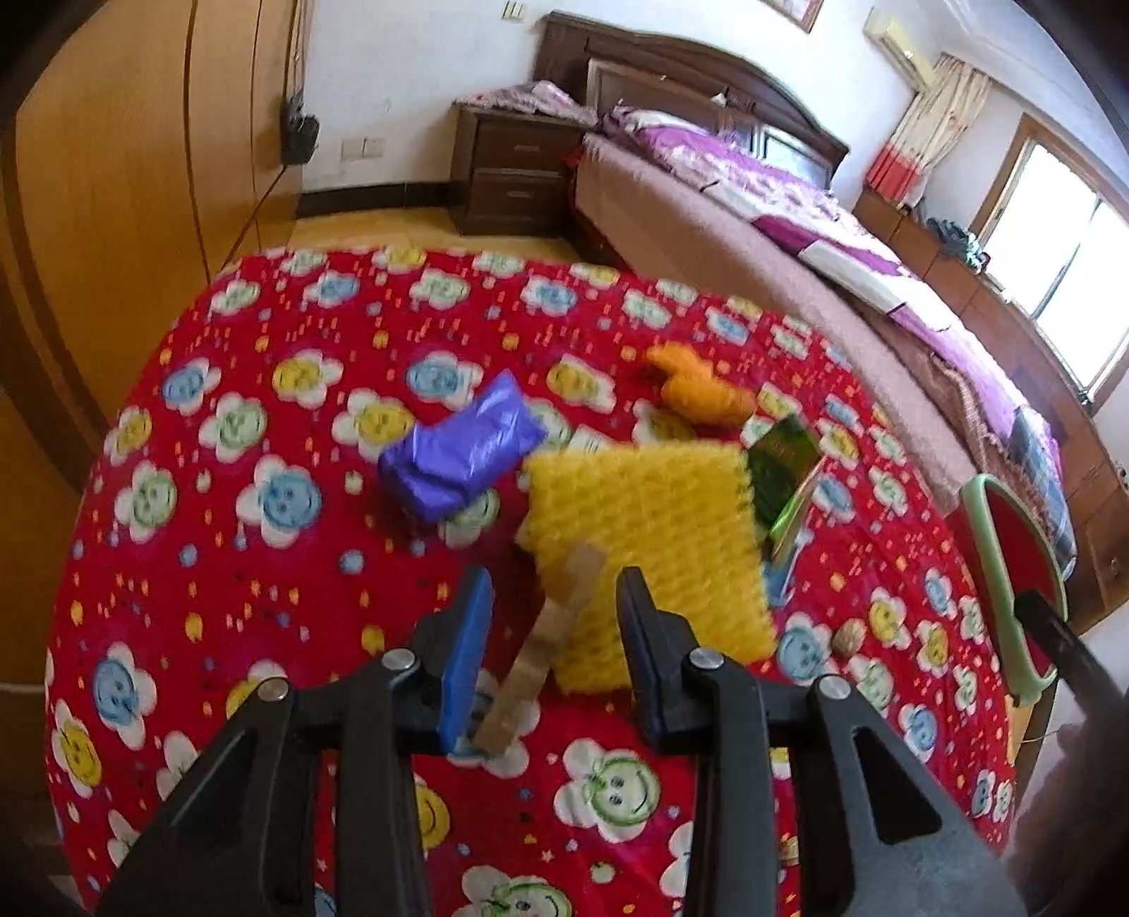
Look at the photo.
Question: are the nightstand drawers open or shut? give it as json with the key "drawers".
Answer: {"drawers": "shut"}

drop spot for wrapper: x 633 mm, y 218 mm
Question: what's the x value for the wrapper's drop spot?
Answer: 633 mm

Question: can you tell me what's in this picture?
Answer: a two-jawed gripper reaches over a red flower-print cloth with a few small items on it, in a bedroom with a bed, a nightstand and a window.

Question: narrower than 8 cm, the purple plastic bag at (459,459)? Yes or no?
Answer: Yes.

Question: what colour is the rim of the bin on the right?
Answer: the rim of the bin is light green.

